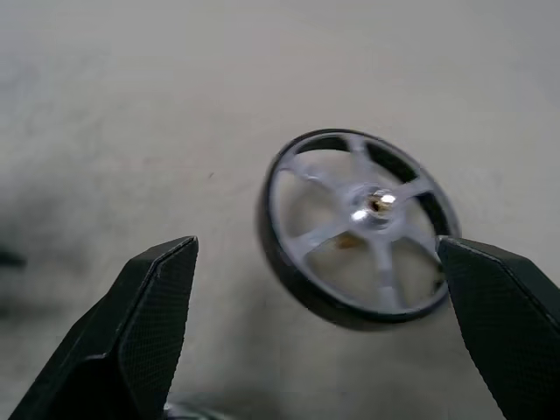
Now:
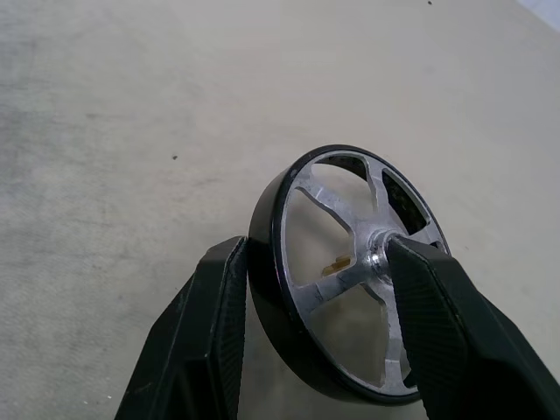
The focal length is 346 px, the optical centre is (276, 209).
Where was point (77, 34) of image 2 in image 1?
[126, 109]
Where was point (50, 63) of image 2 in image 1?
[113, 137]
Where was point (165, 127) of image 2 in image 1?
[205, 160]
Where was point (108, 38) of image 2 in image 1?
[149, 104]
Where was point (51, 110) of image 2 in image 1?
[121, 172]
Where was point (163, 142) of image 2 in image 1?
[205, 172]
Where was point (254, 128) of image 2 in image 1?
[276, 140]
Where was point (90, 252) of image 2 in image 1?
hidden
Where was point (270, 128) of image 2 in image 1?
[290, 135]
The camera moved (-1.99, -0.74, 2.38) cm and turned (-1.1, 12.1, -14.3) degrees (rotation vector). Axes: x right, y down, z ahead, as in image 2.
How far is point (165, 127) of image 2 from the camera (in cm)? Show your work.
Same point in image 1: (205, 160)
Lens distortion: small
Without the rotation = (205, 160) rotated by (1.1, -12.1, 14.3) degrees = (141, 123)
Shift in x = 141 − 165 = -24 px
Pixels from centre = 141 − 276 = -135 px
Depth = (focal length × move right − pixels from centre × move ahead) / shift = (346 × (-1.99) − (-135) × 2.38) / (-24) = (-688.54 − (-321.3)) / (-24) = -367.24 / (-24) = 15.3 cm
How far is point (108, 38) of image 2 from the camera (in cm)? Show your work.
Same point in image 1: (149, 104)
Lens distortion: small
Without the rotation = (149, 104) rotated by (1.1, -12.1, 14.3) degrees = (93, 45)
Shift in x = 93 − 108 = -15 px
Pixels from centre = 93 − 276 = -183 px
Depth = (focal length × move right − pixels from centre × move ahead) / shift = (346 × (-1.99) − (-183) × 2.38) / (-15) = (-688.54 − (-435.54)) / (-15) = -253 / (-15) = 16.9 cm
